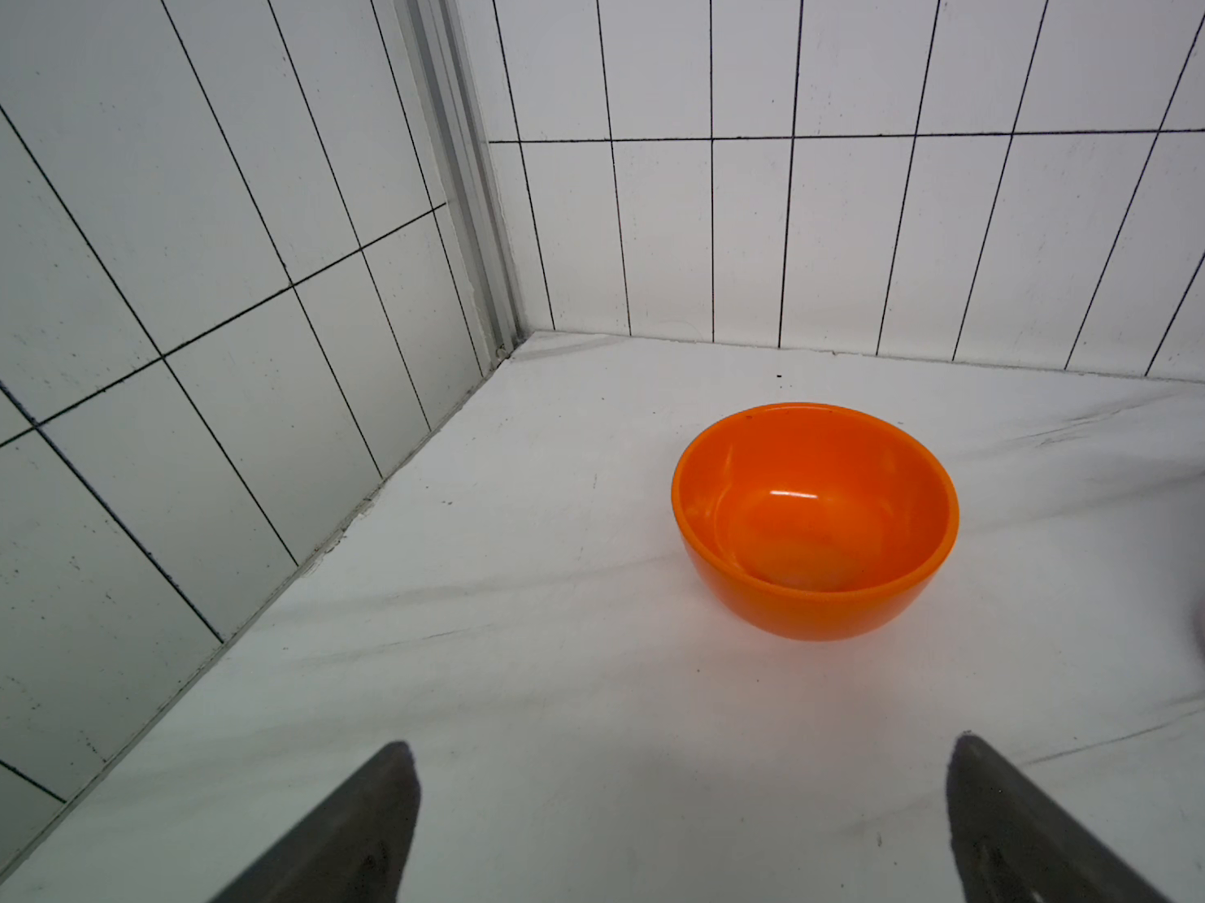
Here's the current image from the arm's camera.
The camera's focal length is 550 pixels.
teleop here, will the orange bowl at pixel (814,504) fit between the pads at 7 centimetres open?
No
